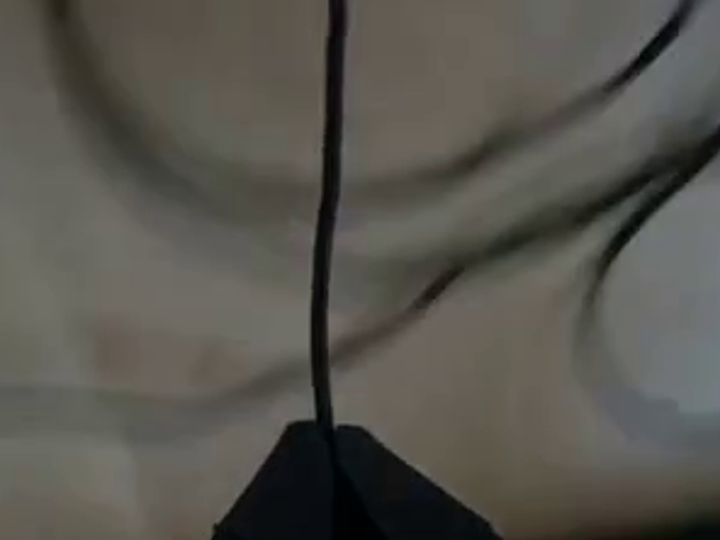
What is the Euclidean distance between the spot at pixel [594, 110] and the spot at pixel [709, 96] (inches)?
I'd say 0.8 inches.
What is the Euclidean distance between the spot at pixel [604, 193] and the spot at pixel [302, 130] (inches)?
I'd say 2.4 inches.
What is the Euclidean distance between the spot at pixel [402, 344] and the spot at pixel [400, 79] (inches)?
I'd say 2.4 inches.
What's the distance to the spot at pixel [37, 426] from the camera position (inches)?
6.6 inches from the camera.
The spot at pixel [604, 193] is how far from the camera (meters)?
It's about 0.158 meters away.
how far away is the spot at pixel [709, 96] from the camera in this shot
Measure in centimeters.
Roughly 15.0 centimeters from the viewpoint.
